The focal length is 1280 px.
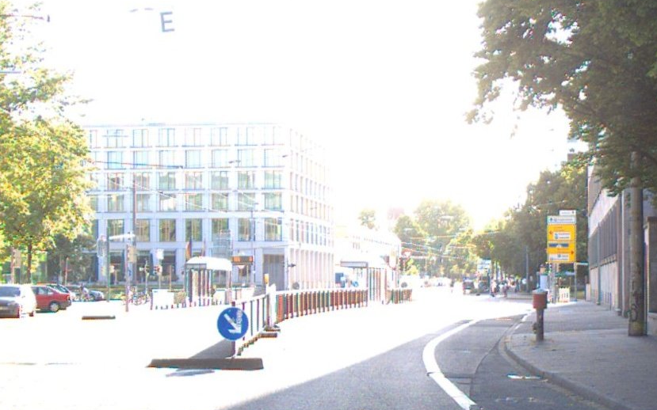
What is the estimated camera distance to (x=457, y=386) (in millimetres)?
19840

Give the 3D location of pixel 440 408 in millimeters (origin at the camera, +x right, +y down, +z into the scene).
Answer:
(1446, 2499, 16363)

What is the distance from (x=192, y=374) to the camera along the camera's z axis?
2081cm

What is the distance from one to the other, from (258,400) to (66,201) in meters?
59.0

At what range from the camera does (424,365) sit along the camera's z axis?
24993 millimetres

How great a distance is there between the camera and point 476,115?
2671 cm

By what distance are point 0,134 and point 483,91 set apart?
2842cm

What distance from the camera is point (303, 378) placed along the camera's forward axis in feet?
67.8

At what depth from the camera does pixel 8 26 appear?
165 feet

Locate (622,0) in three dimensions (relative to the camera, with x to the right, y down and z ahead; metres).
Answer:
(3.70, -2.45, 16.09)

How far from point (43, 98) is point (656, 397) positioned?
38218mm

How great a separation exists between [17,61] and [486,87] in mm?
26140

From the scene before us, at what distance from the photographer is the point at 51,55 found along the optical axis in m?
52.4

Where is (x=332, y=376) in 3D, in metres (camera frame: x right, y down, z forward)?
(0.07, 2.73, 21.28)

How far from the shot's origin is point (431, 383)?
67.5 ft

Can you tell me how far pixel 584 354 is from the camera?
25752 millimetres
